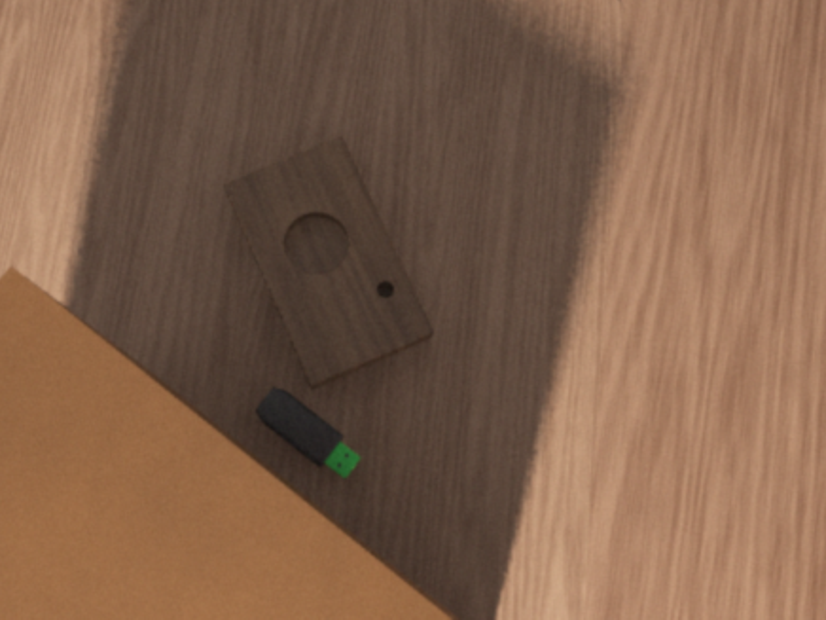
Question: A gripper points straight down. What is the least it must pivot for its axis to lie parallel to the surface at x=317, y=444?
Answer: 89 deg

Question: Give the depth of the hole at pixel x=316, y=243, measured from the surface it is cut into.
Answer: 0.9 cm

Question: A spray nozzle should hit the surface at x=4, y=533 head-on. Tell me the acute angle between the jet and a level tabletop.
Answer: 90 deg

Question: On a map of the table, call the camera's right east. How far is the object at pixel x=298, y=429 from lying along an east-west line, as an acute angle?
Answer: 37 deg

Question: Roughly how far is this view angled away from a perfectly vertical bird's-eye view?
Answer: 13 deg

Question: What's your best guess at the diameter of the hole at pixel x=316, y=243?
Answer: 3.1 cm

